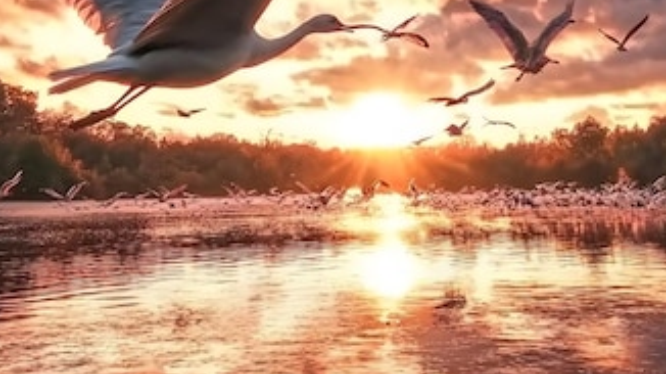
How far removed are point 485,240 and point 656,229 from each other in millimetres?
7577

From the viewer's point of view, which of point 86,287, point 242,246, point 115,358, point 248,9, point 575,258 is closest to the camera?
point 248,9

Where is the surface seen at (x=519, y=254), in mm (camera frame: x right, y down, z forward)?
(4611, 1658, 27021)

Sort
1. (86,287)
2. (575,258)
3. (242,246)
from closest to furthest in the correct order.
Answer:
(86,287)
(575,258)
(242,246)

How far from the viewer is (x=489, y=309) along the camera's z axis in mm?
16288

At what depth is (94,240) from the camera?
3764 cm

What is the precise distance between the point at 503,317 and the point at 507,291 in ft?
10.6

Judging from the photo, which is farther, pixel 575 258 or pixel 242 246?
pixel 242 246

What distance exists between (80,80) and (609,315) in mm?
10777

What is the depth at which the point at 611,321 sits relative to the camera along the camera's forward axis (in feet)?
48.5

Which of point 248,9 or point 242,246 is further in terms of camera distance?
point 242,246

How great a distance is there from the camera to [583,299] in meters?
17.2

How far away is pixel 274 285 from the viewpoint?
20457 mm

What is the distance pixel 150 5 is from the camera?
797 centimetres

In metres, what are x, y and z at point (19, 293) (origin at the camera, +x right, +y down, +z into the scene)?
(-5.83, 1.97, 20.28)

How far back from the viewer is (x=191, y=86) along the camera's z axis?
24.1ft

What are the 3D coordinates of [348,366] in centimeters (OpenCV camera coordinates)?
(17, 196, 1198)

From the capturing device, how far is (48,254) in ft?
101

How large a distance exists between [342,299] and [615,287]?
480 centimetres

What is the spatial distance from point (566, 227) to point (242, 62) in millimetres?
33138

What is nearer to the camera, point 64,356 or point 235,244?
point 64,356

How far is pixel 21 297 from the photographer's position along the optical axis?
19.6 metres

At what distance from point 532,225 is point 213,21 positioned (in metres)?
36.1
